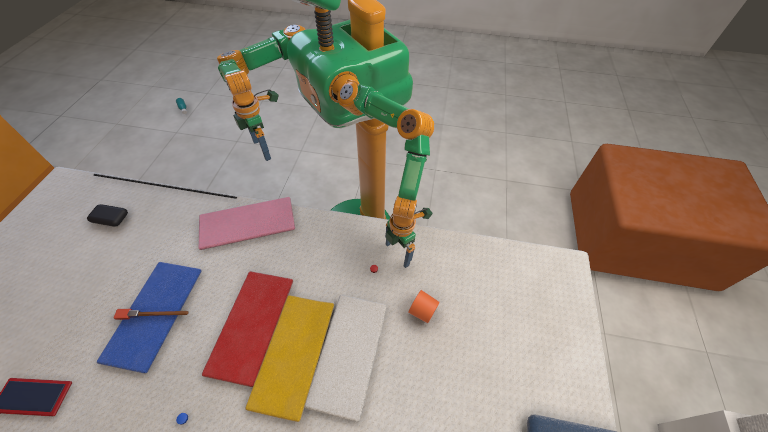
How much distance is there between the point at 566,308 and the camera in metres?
1.037

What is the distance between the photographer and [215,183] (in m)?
2.250

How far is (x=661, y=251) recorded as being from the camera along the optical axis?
1670 millimetres

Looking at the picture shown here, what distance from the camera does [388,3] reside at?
130.12 inches

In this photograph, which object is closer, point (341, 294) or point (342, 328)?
point (342, 328)

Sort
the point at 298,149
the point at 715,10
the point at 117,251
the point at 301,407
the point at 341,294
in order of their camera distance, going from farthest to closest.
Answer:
the point at 715,10 → the point at 298,149 → the point at 117,251 → the point at 341,294 → the point at 301,407

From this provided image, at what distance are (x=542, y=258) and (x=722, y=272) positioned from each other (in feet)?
4.075

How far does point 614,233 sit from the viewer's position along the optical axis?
1646 mm

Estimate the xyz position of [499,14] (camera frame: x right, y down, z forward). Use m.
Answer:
(1.016, -1.772, 3.203)

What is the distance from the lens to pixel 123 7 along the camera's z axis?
3.590m

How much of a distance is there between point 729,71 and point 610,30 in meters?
1.014

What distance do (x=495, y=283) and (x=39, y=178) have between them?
8.666ft

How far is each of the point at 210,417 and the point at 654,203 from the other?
1.897 m

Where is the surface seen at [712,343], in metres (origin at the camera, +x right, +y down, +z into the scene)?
(1.533, 0.595, 1.700)

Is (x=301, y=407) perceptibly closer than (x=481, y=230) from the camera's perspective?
Yes

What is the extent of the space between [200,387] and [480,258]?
33.14 inches

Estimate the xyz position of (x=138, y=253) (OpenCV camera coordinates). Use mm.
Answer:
(-761, 116, 1129)

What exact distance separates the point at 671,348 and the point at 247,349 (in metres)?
1.858

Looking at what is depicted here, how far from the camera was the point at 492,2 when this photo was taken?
313.8 centimetres

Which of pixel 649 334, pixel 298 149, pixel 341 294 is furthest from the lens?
pixel 298 149

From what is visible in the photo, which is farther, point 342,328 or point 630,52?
point 630,52

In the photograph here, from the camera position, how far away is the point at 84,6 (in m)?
3.594

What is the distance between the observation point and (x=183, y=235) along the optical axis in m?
1.170
